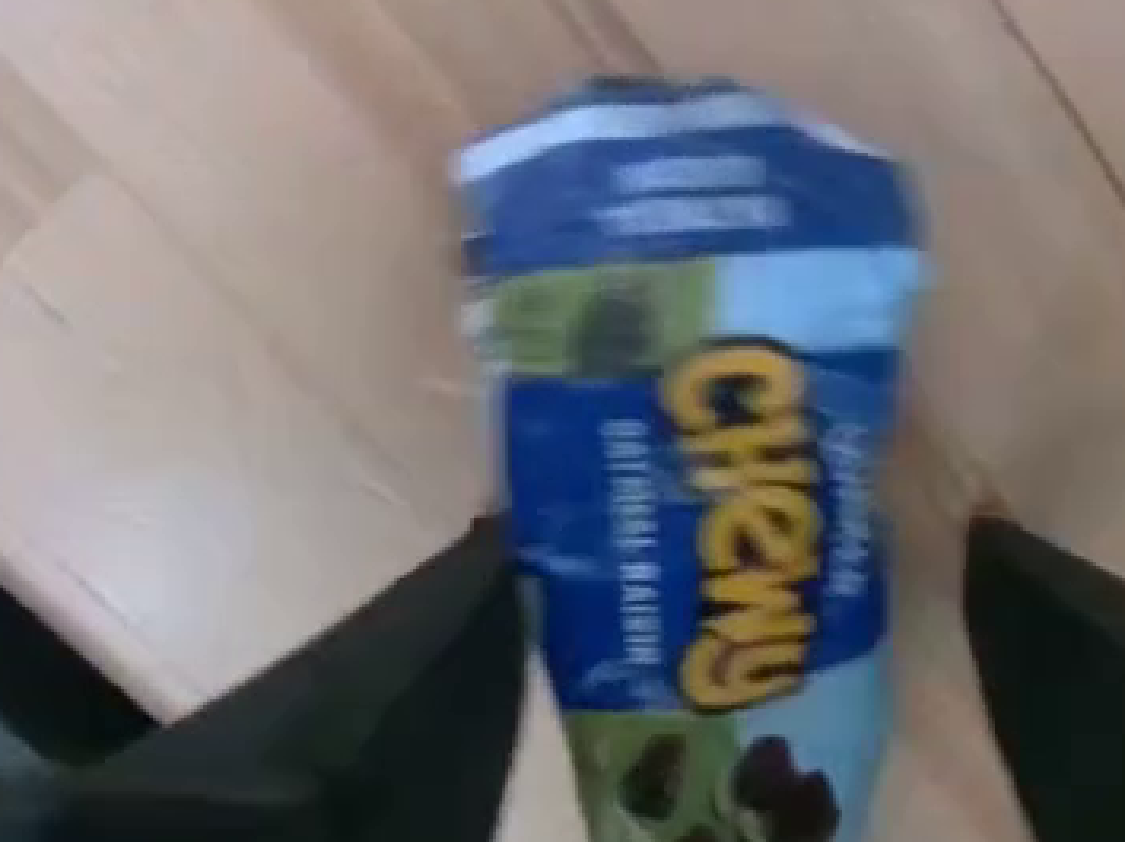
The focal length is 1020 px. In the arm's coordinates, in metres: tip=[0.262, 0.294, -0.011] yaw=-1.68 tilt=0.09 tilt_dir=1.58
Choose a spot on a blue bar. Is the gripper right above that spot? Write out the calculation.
Blue bar: pixel (697, 455)
Spot straight below the gripper: (750, 563)
Gap right in the picture ≈ -0.004 m
Gap up in the picture ≈ 0.023 m
Picture right, in the arm's axes = (cos(yaw), sin(yaw)) = (cos(-1.68), sin(-1.68)) = (-0.109, -0.994)
Picture up, in the arm's axes = (-sin(yaw), cos(yaw)) = (0.994, -0.109)
Move = gap right * picture right + gap up * picture up = -0.004 * (-0.109, -0.994) + 0.023 * (0.994, -0.109) = (0.023, 0.001) m
Goal = tip + move = (0.262, 0.294) + (0.023, 0.001) = (0.285, 0.295) m
Length of the move = sqrt(0.023^2 + 0.001^2) = 0.023 m
Lined up (within 0.02 m)? 0.023 >= 0.02, so no
